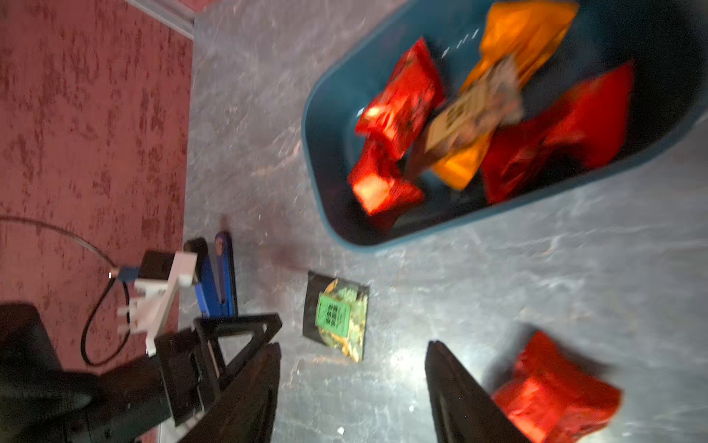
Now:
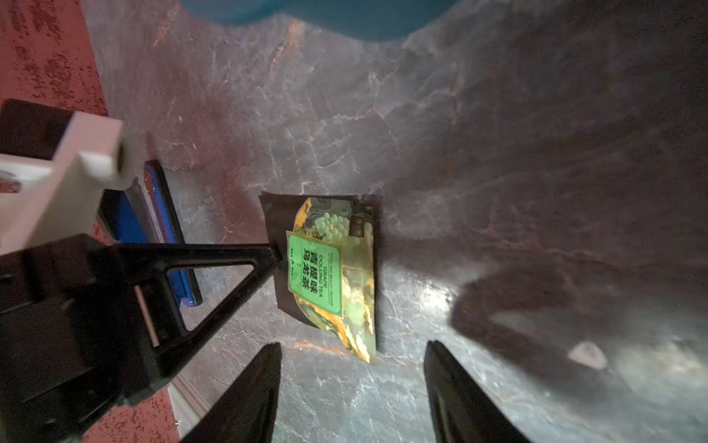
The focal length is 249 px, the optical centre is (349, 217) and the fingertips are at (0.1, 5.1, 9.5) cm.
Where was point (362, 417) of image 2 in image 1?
[350, 400]
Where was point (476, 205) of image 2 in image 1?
[407, 295]
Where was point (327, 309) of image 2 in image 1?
[339, 334]
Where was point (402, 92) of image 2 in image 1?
[383, 250]
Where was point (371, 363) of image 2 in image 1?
[358, 364]
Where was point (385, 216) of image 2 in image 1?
[373, 294]
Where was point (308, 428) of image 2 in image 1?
[311, 417]
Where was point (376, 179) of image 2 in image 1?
[371, 278]
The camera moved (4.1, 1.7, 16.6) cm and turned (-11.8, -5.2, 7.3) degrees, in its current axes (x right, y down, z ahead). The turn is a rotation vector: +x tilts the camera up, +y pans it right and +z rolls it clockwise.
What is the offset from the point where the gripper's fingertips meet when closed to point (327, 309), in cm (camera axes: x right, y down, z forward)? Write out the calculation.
Same point in image 1: (339, 334)
Lens distortion: small
Without the rotation = (339, 334) rotated by (11.8, 5.2, -7.3) degrees = (372, 275)
Disparity in x = 372 - 327 = 45 px
Pixels from centre = 372 - 349 = 23 px
Depth = (focal length * move right - pixels from centre * move ahead) / disparity = (249 * 4.1 - 23 * 16.6) / 45 = (1020.9 - 381.8) / 45 = 639.1 / 45 = 14.2 cm
Right of the camera ≈ -1.3 cm
Down from the camera ≈ 4.9 cm
Offset = (right, down, depth) - fingertips = (-1.3, 4.9, 14.2) - (0.1, 5.1, 9.5) = (-1.4, -0.2, 4.7) cm
Is that point where the fingertips would close? no
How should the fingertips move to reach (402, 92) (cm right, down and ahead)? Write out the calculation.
Same point in image 1: (383, 250)
Lens distortion: small, but non-square pixels can throw off triangulation
Estimated depth ≈ 9.7 cm
Right of the camera ≈ 2.1 cm
Down from the camera ≈ -4.6 cm
Offset = (right, down, depth) - fingertips = (2.1, -4.6, 9.7) - (0.1, 5.1, 9.5) = (2.0, -9.7, 0.2) cm
Is that point where the fingertips would close? no
